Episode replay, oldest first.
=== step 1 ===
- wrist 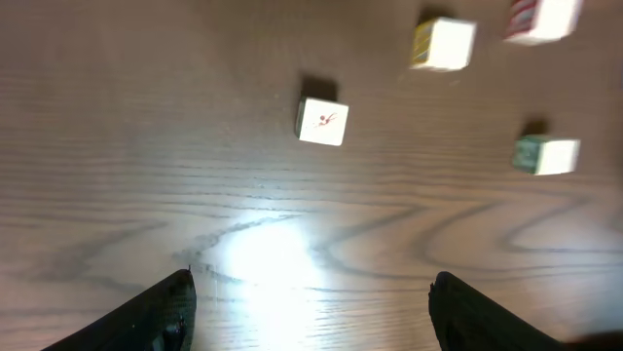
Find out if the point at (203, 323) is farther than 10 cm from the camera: yes
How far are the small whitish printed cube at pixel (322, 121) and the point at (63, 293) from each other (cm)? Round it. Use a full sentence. Going straight from the small whitish printed cube at pixel (322, 121) to the point at (63, 293) covers 25 cm.
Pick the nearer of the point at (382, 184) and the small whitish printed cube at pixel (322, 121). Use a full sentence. Of the small whitish printed cube at pixel (322, 121) and the point at (382, 184), the one nearer the lens is the small whitish printed cube at pixel (322, 121).
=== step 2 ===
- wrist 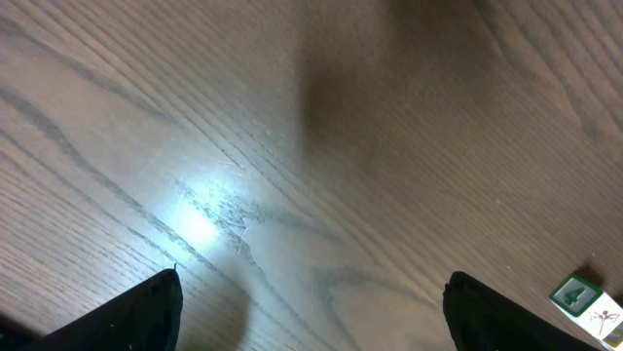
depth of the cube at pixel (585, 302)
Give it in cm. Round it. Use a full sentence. Relative to the camera, the cube at pixel (585, 302) sits at a depth of 24 cm.
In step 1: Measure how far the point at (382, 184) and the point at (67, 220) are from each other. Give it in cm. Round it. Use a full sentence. In the real scene, the point at (382, 184) and the point at (67, 220) are separated by 25 cm, point to point.
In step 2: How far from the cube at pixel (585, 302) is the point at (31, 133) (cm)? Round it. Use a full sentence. A straight line from the point at (31, 133) to the cube at pixel (585, 302) would be 43 cm long.
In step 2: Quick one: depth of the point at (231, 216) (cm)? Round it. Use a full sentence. Seen from the camera, the point at (231, 216) lies at a depth of 24 cm.
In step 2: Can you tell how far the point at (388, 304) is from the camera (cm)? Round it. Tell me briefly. The depth of the point at (388, 304) is 26 cm.
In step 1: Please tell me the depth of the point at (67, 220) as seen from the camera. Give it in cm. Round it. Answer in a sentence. The distance from the camera to the point at (67, 220) comes out to 24 cm.
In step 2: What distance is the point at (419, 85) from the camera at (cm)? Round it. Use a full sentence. Looking through the camera, the point at (419, 85) is about 23 cm away.
